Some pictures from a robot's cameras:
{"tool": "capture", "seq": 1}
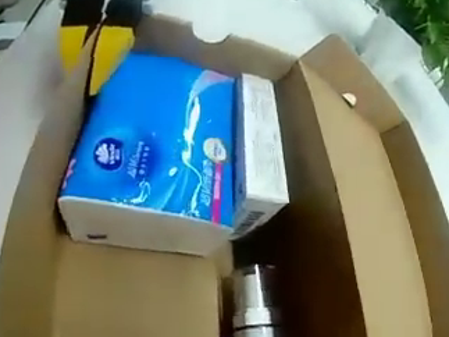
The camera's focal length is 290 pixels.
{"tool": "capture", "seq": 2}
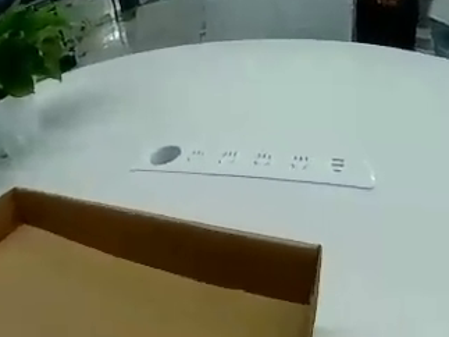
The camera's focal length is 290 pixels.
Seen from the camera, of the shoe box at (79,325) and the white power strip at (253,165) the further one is the white power strip.
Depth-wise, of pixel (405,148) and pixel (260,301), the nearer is pixel (260,301).
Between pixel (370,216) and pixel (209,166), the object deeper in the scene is pixel (209,166).
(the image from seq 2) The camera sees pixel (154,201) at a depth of 310 mm.
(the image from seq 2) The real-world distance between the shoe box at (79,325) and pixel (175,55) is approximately 785 mm.
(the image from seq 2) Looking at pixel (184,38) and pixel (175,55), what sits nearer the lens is pixel (175,55).
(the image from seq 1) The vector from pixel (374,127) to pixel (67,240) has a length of 306 mm.
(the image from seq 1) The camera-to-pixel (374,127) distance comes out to 291 mm.
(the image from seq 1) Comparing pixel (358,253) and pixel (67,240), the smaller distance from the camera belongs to pixel (358,253).
